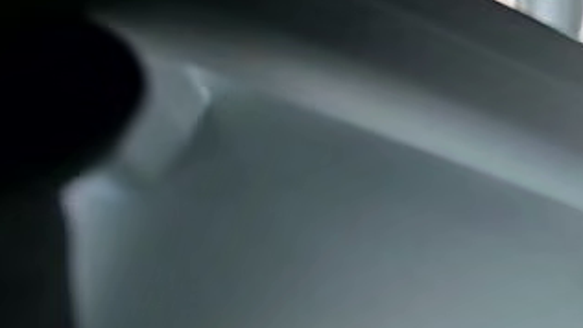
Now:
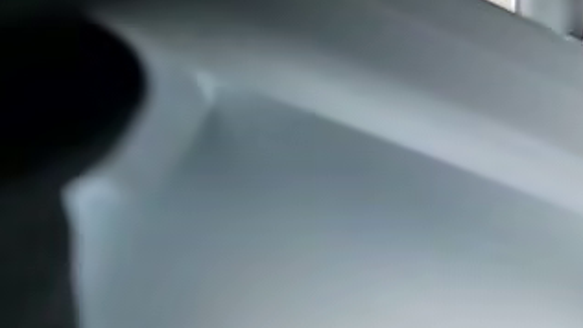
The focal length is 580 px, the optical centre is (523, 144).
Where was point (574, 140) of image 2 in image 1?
moved
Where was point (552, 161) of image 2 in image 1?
moved
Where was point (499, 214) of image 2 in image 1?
moved
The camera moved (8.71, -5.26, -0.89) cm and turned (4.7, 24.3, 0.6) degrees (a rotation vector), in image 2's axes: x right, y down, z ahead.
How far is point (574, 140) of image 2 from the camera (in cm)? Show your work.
In image 1: it moved, so can't triangulate
Estimated depth ≈ 6.4 cm
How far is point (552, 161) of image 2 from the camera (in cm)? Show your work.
In image 1: it moved, so can't triangulate
Estimated depth ≈ 6.3 cm
